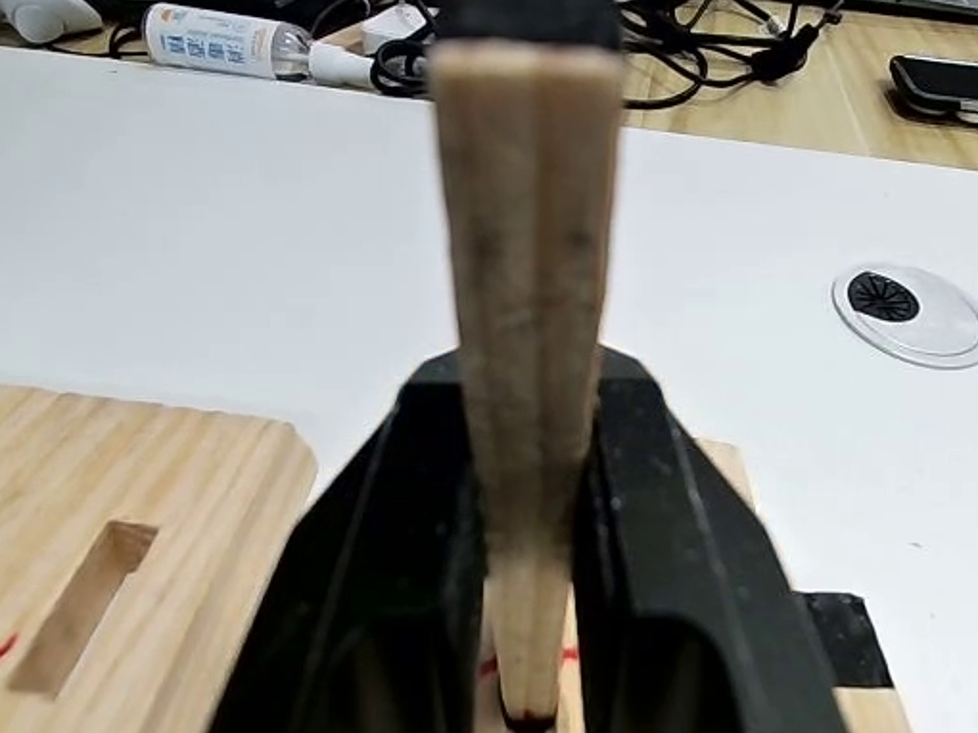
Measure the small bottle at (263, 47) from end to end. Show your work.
Real size ≈ 13.6 cm
Edge pixels: (143, 31), (371, 63)
Apparent size = sqrt((371 - 143)^2 + (63 - 31)^2) = 230 px
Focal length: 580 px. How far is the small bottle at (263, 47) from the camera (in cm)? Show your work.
Depth = focal length * real size / apparent size = 580 * 13.6 / 230 = 34.3 cm
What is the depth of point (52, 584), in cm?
12.6
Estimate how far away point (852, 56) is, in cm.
44.4
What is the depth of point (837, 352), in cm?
21.6
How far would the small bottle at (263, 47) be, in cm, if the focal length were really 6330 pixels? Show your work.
Depth = focal length * real size / apparent size = 6330 * 13.6 / 230 = 374.3 cm
